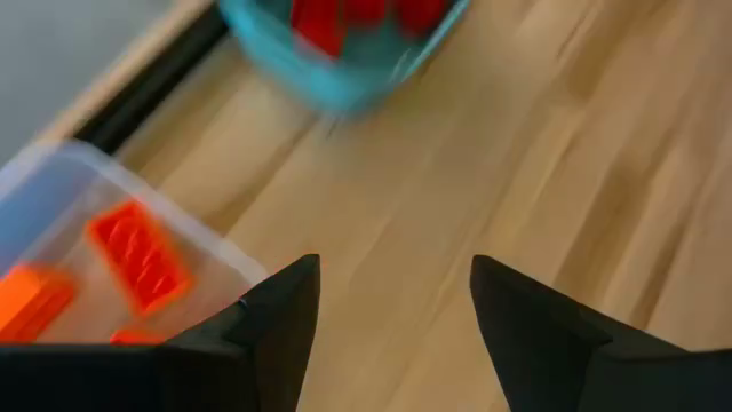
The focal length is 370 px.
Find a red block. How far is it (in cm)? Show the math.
Pixel: (128, 238)
Endpoints: (112, 210), (168, 302)
Size in the image = √((168 − 112)² + (302 − 210)²) = 108 px
Real size ≈ 6.5 cm
Distance = focal length × real size ÷ size in the image = 370 × 6.5 ÷ 108 = 22.3 cm
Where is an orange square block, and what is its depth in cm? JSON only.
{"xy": [37, 290], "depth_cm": 20.7}
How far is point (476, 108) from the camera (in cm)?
30.4
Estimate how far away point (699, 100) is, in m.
0.349
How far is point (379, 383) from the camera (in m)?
0.248
